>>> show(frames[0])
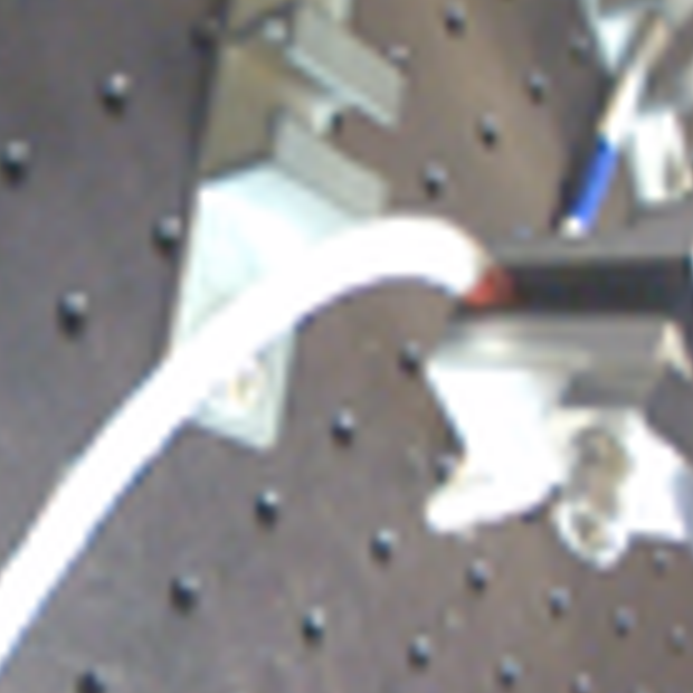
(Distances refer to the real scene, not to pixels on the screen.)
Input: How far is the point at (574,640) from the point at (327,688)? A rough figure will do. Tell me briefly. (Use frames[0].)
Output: Roughly 9 centimeters in a straight line.
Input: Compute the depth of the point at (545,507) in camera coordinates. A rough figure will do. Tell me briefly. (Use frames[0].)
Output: Estimated at 27 centimeters.
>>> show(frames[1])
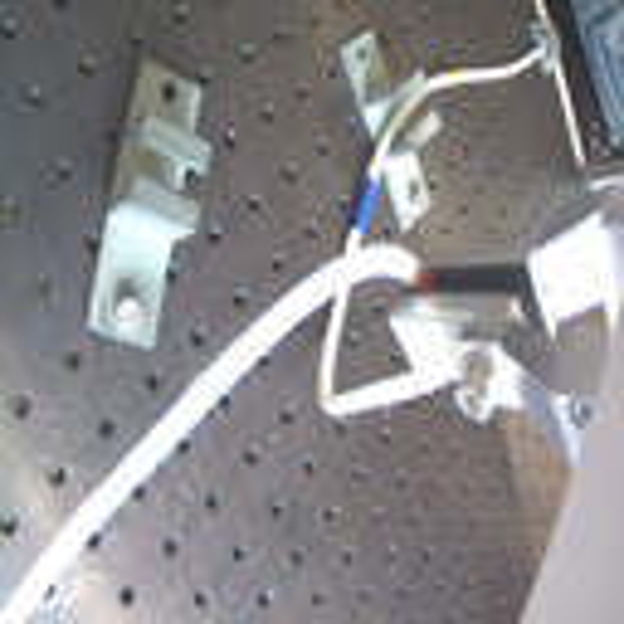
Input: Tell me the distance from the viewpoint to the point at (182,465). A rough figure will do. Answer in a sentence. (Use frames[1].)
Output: It's roughly 21 centimeters from the lens.
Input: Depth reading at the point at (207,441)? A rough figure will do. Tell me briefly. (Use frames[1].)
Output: About 22 centimeters from the camera.
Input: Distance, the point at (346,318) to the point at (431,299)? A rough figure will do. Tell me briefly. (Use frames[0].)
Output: Around 3 centimeters, point to point.
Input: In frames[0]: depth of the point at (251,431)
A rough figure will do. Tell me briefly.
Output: Close to 21 centimeters.
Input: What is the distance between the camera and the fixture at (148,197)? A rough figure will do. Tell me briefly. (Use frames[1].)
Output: Depth: 17 centimeters.
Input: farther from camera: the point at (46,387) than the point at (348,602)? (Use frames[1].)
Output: No.
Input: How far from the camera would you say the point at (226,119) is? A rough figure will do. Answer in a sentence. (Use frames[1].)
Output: It's about 23 centimeters away.
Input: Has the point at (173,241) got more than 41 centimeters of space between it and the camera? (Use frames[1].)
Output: No.
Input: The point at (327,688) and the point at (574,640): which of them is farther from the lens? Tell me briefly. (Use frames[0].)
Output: The point at (574,640), I'd say.
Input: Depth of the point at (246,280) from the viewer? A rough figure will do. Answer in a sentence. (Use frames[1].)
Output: Its depth is about 23 centimeters.
